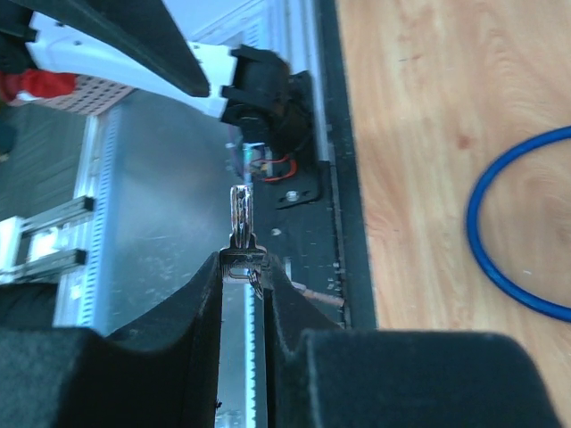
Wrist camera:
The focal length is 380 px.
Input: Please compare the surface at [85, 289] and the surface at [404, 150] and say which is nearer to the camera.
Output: The surface at [404, 150].
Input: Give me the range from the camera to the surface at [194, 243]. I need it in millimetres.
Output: 572 millimetres.
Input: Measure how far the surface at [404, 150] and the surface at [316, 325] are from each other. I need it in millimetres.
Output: 398 millimetres.
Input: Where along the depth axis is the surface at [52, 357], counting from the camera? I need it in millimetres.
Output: 32 millimetres.
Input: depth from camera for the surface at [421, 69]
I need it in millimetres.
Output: 464 millimetres.
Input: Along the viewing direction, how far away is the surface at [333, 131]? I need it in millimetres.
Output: 519 millimetres.
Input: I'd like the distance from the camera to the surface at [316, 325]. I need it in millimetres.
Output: 81 millimetres.
